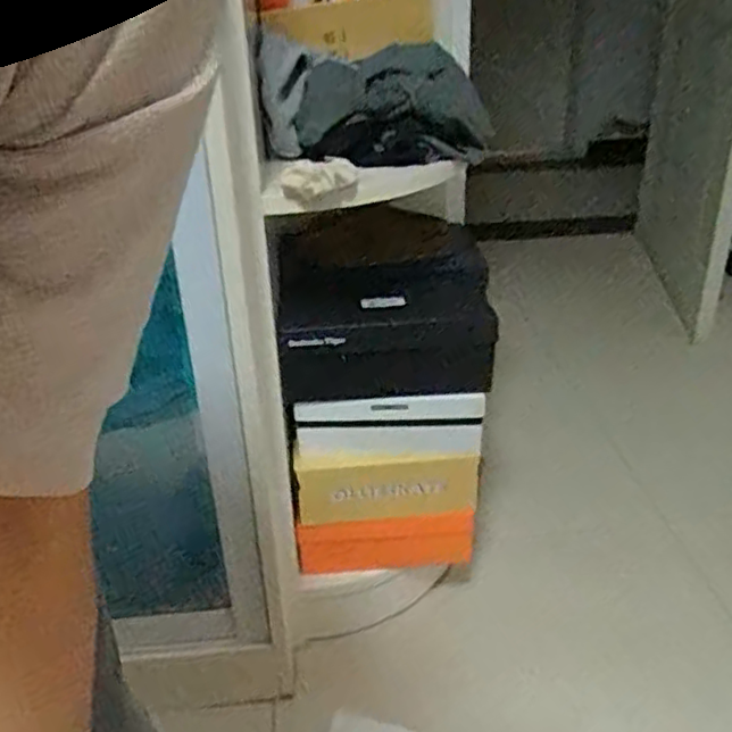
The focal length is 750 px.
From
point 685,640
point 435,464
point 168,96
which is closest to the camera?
point 168,96

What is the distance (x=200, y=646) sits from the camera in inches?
44.25

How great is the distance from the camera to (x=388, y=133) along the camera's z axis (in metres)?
0.979

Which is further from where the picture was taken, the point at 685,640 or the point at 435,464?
the point at 685,640

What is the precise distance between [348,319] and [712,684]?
84.4cm

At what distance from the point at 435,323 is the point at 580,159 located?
1732 mm

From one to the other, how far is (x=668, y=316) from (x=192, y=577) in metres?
1.637

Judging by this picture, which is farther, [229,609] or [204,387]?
[229,609]

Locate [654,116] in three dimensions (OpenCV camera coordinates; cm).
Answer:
(86.4, -74.8, 223.7)

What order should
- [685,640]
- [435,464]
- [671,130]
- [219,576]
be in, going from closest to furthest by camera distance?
[219,576] → [435,464] → [685,640] → [671,130]

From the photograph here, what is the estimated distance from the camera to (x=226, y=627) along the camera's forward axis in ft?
3.661

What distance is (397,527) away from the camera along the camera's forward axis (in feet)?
4.000

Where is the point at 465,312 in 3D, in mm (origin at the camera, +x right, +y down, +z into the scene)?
(149, -81, 1116)

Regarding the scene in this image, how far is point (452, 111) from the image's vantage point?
99.3 centimetres

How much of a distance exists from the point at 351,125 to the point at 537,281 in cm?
142.1

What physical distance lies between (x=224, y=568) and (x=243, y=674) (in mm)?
284

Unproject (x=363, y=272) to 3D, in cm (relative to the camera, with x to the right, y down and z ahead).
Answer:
(-0.4, -14.0, 111.6)

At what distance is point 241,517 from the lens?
3.289 ft

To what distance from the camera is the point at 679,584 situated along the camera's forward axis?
4.529 feet

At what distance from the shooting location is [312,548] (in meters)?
1.215

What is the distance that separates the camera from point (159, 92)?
250 mm

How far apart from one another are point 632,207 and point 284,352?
175.6 cm

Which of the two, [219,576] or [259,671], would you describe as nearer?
[219,576]
